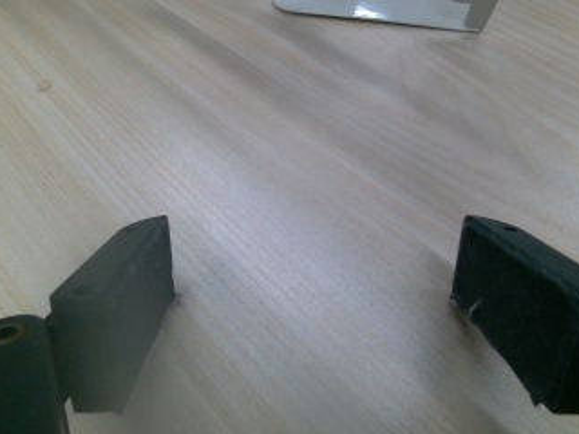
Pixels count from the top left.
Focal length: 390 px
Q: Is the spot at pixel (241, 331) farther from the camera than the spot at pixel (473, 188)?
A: no
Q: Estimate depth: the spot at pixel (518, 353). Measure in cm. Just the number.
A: 7.5
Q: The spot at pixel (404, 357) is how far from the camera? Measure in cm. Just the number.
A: 9.8
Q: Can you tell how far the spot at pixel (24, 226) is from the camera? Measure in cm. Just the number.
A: 11.4
